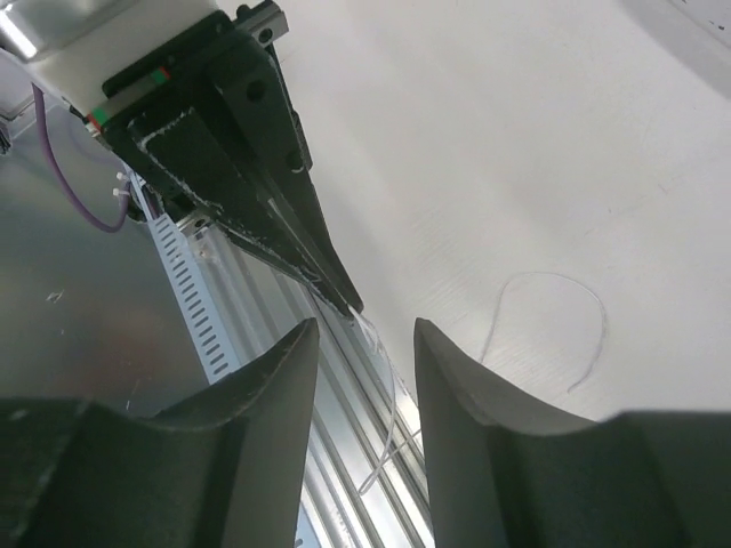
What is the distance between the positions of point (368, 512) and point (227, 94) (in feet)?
1.10

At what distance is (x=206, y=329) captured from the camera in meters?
0.46

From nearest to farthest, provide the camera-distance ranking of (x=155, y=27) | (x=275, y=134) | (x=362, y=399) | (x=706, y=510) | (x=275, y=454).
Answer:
(x=706, y=510)
(x=275, y=454)
(x=155, y=27)
(x=275, y=134)
(x=362, y=399)

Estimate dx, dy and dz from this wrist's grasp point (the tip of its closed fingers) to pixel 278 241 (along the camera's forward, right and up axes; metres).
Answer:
(0.037, -0.036, 0.034)

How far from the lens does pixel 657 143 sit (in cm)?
37.2

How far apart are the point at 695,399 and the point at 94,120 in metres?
0.39

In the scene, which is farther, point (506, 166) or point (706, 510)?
point (506, 166)

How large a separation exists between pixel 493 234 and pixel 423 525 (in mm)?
247

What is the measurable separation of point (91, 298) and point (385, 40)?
45.1cm

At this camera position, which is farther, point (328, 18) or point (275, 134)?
point (328, 18)

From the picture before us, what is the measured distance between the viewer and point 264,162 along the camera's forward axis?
0.17 m

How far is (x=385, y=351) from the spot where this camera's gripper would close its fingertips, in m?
0.25

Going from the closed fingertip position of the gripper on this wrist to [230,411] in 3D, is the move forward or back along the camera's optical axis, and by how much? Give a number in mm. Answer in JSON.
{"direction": "back", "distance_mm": 75}

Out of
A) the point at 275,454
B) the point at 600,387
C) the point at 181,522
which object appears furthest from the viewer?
the point at 600,387

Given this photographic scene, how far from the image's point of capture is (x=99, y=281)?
1.720 feet

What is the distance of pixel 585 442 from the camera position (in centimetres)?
3.8

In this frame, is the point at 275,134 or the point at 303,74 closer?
the point at 275,134

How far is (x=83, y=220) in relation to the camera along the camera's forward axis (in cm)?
56.4

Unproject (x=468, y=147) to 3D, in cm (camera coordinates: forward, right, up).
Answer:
(42.5, 9.7, 12.7)

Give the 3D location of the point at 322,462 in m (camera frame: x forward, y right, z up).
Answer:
(0.385, -0.039, -0.159)

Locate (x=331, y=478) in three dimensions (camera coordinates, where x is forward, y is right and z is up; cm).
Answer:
(37.9, -3.0, -17.0)

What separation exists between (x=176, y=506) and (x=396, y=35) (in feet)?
1.76

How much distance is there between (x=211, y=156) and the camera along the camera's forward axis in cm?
15.8

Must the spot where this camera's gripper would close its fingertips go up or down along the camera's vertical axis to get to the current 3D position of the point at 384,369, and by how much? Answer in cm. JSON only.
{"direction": "down", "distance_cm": 6.1}

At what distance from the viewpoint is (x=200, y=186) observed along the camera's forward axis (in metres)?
0.16

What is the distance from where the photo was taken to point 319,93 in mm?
504

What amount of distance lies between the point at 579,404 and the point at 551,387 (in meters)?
0.02
